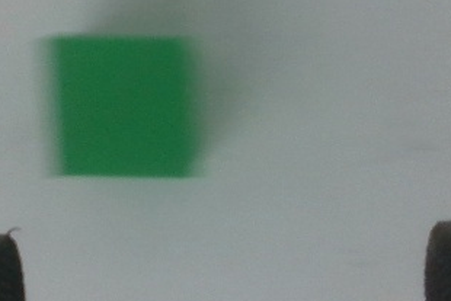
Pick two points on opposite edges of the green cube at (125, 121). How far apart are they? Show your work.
True size ≈ 4.9 cm
Edge pixels: (125, 35), (125, 176)
Size in pixels = 176 − 35 = 141 px
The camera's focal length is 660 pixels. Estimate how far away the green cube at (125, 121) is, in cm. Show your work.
Depth = focal length × true size / size in pixels = 660 × 4.9 / 141 = 22.9 cm
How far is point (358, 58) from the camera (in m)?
0.276
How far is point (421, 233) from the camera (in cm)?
27.9
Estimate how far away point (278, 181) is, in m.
0.279
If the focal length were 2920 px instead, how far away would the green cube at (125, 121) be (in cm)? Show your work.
Depth = focal length × true size / size in pixels = 2920 × 4.9 / 141 = 101.5 cm
